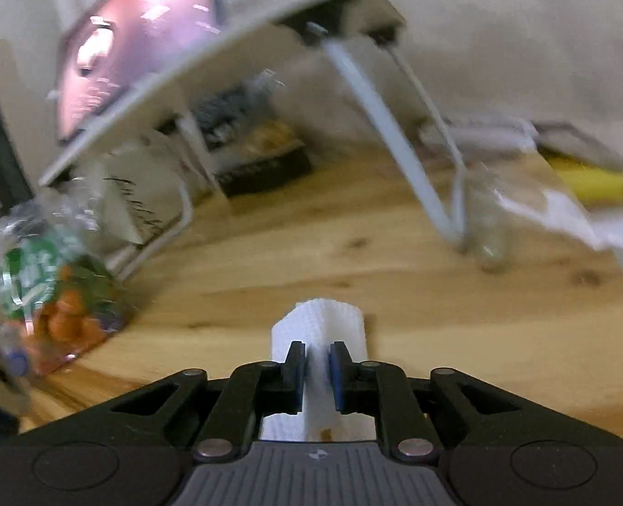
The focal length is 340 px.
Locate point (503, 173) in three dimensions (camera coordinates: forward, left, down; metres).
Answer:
(0.342, -0.221, -0.094)

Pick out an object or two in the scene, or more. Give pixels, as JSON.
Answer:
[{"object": "clear glass jar", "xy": [490, 223]}, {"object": "folded white paper towel", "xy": [320, 325]}]

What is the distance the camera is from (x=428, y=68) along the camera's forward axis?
455mm

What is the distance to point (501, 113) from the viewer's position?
44.4 cm

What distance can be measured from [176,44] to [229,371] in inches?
10.68

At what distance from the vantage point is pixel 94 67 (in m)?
0.28

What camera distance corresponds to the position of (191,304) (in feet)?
1.10

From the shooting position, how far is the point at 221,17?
225 mm

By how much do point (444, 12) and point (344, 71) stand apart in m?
0.37

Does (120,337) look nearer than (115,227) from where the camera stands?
Yes

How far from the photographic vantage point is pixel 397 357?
18.3 cm

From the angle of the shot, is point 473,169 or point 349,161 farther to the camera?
point 349,161

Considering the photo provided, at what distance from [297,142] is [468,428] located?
23.38 inches

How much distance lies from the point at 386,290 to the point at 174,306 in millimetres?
230

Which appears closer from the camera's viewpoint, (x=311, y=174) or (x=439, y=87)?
(x=439, y=87)

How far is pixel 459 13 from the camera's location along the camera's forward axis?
384 mm

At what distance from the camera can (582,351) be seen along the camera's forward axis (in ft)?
0.42

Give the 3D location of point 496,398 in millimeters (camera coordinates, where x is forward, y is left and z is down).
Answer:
(68, -45, 35)
